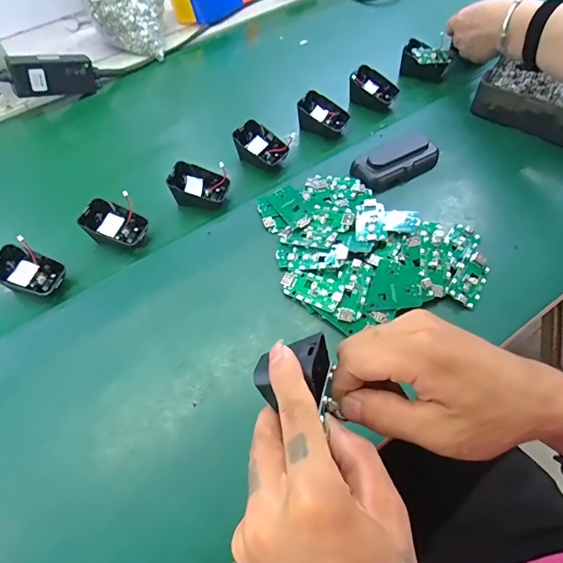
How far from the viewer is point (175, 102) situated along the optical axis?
0.753 meters

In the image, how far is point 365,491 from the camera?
0.634ft

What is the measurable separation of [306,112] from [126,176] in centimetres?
36.6

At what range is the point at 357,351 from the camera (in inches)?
8.84

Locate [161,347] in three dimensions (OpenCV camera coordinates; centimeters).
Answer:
(-11.8, 6.4, 39.6)

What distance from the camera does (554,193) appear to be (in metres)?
0.513

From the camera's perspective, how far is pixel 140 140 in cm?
73.8

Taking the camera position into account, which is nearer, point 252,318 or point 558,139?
point 252,318

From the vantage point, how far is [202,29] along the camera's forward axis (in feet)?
2.457

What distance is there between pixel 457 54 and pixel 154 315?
0.580 m

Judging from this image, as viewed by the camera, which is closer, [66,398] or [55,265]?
[66,398]

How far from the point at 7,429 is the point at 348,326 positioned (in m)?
0.327

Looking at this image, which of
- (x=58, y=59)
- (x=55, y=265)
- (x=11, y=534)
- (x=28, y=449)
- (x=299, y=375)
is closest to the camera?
(x=299, y=375)

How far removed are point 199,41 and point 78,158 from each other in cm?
30.4

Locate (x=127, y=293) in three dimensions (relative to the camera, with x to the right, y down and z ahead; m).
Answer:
(-0.165, 0.013, 0.433)

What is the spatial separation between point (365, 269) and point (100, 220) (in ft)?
0.986

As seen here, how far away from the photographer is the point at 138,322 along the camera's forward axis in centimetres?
41.3

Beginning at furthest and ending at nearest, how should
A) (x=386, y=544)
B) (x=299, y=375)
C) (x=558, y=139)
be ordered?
(x=558, y=139), (x=299, y=375), (x=386, y=544)

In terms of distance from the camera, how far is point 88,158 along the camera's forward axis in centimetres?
69.6

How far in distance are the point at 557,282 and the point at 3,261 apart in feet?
2.172

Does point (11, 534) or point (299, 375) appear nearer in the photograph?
point (299, 375)

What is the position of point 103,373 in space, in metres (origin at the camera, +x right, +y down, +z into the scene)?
(-0.174, 0.090, 0.393)

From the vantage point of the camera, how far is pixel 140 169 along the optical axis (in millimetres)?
743
